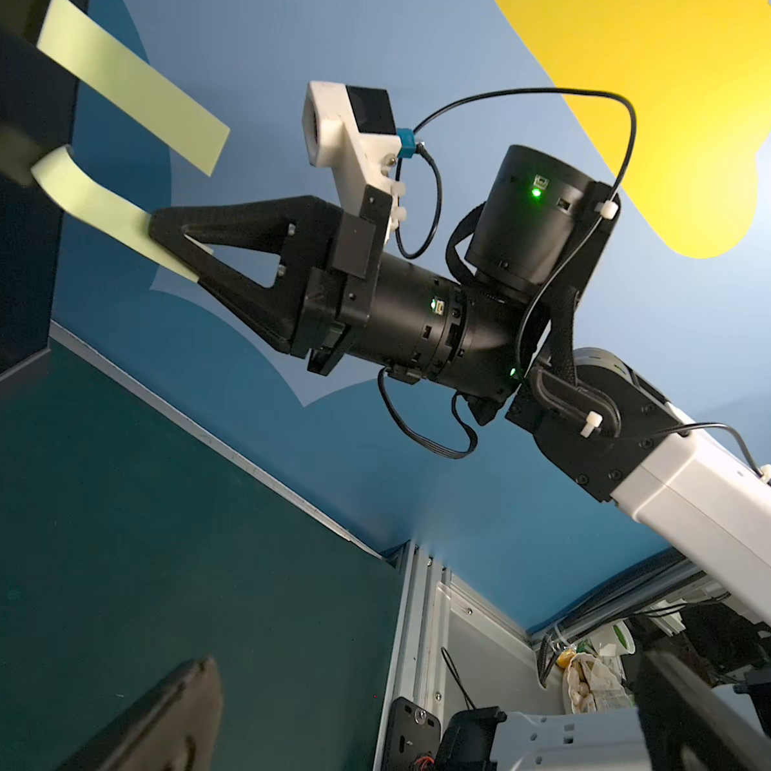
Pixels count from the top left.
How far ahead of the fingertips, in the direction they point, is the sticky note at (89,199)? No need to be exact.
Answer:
14 centimetres.
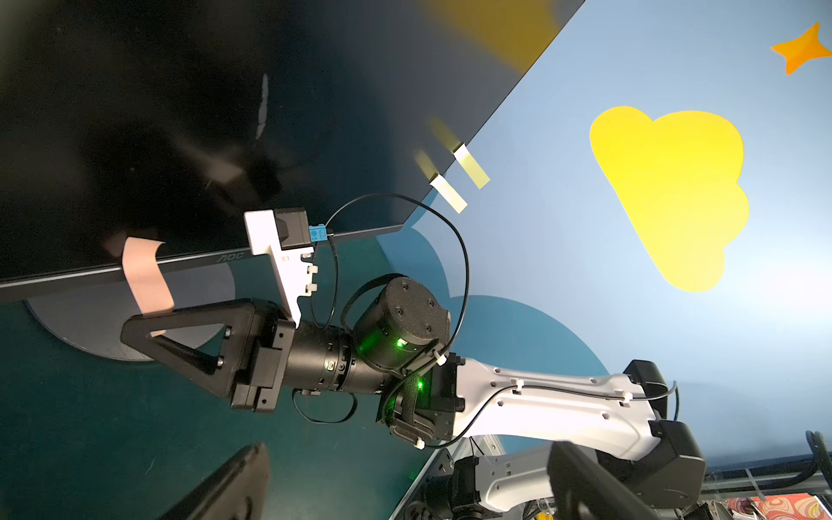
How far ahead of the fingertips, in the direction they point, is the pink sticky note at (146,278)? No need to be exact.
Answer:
12 centimetres.
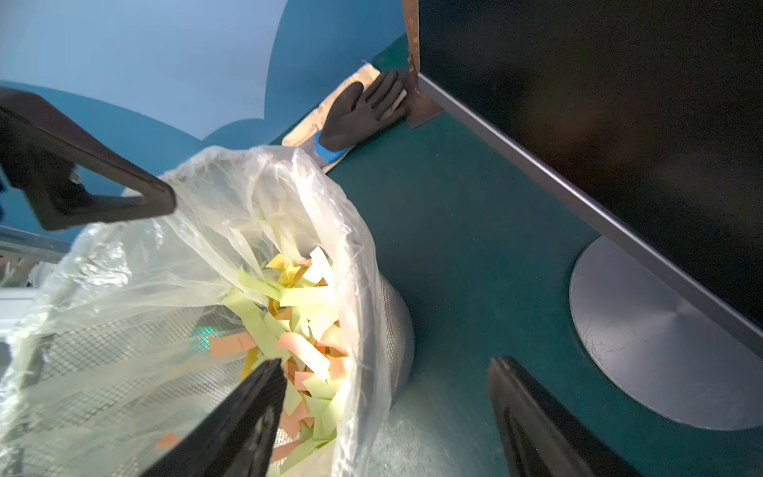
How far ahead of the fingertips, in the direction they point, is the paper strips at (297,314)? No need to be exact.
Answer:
19 centimetres.
